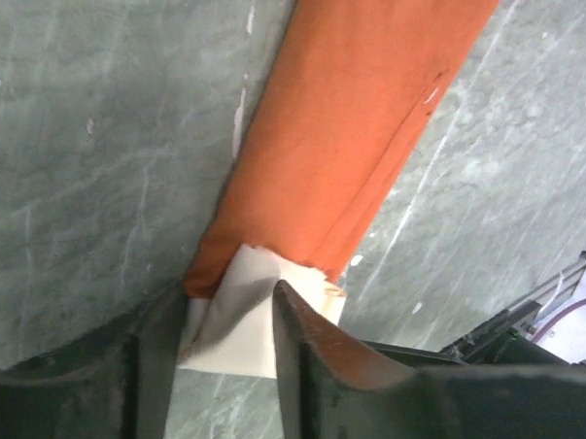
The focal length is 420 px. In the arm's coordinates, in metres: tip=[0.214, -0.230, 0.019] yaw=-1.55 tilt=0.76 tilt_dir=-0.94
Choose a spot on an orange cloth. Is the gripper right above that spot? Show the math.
Orange cloth: pixel (371, 52)
Spot straight below the gripper: (214, 277)
Gap right in the picture ~ 0.056 m
Gap up in the picture ~ 0.074 m
Picture right, in the arm's axes = (cos(yaw), sin(yaw)) = (cos(-1.55), sin(-1.55)) = (0.021, -1.000)
Picture up, in the arm's axes = (-sin(yaw), cos(yaw)) = (1.000, 0.021)
Move = gap right * picture right + gap up * picture up = 0.056 * (0.021, -1.000) + 0.074 * (1.000, 0.021) = (0.075, -0.054) m
Target = tip + move = (0.214, -0.230) + (0.075, -0.054) = (0.289, -0.284) m
Distance to move = sqrt(0.075**2 + (-0.054)**2) = 0.092 m
Lined up (within 0.02 m)? 0.092 >= 0.02, so no
